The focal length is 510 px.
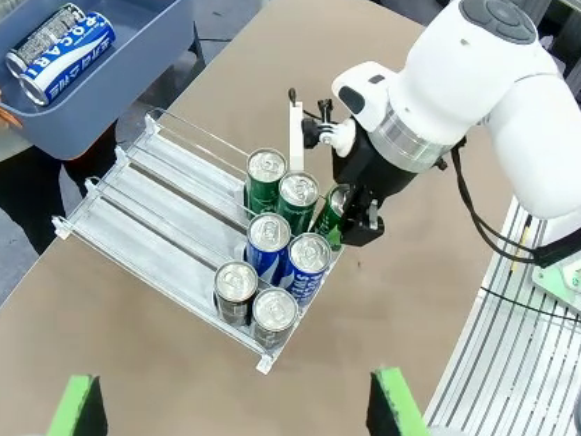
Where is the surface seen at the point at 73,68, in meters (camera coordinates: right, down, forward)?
(-0.263, -0.185, 0.558)

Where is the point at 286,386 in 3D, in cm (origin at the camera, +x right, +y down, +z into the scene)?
(-0.3, 22.6, 65.0)

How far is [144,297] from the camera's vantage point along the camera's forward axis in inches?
26.87

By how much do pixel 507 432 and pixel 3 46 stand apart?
0.984m

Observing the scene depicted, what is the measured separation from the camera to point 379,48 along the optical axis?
95.6 centimetres

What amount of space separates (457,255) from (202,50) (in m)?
1.726

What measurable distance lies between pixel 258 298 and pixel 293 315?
0.044 m

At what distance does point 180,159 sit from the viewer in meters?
0.781

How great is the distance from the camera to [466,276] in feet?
2.463

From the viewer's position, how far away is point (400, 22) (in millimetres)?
1002

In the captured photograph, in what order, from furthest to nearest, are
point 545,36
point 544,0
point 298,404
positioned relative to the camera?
point 545,36, point 544,0, point 298,404

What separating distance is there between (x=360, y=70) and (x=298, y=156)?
0.363 feet

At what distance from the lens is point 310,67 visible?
2.983ft

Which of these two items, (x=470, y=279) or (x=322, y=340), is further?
(x=470, y=279)

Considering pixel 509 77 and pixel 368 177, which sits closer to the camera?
pixel 509 77

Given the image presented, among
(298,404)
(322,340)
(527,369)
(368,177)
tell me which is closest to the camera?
(368,177)

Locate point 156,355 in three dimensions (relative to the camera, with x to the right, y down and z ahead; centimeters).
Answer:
(-18.0, 18.8, 64.8)

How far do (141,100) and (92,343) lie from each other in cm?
147.3

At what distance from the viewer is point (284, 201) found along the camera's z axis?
0.618 metres

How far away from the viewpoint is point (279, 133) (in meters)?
0.833

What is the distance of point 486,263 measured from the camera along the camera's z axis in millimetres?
767

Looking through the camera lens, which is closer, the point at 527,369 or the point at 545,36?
the point at 527,369

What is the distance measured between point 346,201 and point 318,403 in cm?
27.9
